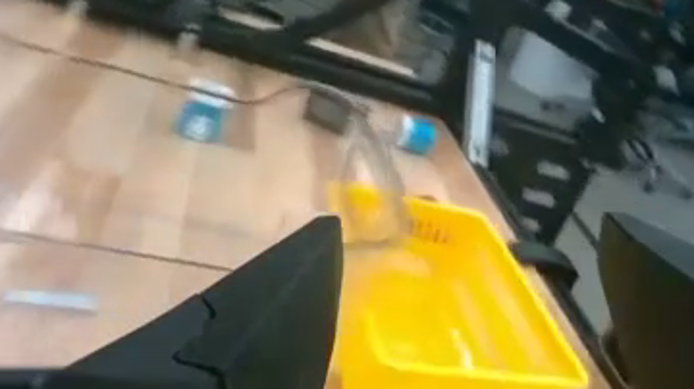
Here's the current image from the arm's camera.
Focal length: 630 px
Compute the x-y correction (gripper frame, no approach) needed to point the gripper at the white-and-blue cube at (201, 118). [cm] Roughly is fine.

19 cm to the left; 10 cm down.

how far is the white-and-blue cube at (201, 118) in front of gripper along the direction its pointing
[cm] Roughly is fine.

Around 37 cm.

